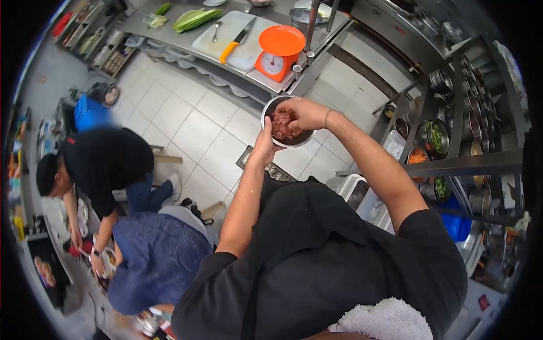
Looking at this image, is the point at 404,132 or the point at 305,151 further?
the point at 305,151

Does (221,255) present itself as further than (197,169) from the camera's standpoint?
No

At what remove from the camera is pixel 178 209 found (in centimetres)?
85.4

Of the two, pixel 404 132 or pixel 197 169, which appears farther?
pixel 197 169

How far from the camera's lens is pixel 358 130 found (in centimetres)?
33.5

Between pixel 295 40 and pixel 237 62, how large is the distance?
278 mm

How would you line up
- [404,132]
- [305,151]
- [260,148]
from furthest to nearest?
[305,151] → [404,132] → [260,148]

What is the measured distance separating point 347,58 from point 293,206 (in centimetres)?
192.3

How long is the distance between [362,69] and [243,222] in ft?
6.427

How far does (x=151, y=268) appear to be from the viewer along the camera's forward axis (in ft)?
1.427

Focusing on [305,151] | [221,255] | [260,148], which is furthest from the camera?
[305,151]

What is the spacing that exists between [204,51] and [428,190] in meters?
1.314

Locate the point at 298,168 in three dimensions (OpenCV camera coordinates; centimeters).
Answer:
(24.0, -3.0, 146.8)

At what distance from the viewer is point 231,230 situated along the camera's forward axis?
1.382ft

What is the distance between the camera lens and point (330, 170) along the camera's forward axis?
4.830 ft

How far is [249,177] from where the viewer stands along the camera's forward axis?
0.468 meters

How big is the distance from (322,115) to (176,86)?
5.860 ft

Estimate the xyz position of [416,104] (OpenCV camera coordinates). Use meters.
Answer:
(1.057, -0.491, 0.854)

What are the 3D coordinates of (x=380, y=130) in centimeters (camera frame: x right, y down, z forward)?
(88.2, -33.6, 116.9)

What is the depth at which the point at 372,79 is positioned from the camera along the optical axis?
1499mm

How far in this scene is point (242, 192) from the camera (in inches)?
18.13

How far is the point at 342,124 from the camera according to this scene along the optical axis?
0.341 meters

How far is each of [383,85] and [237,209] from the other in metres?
2.054
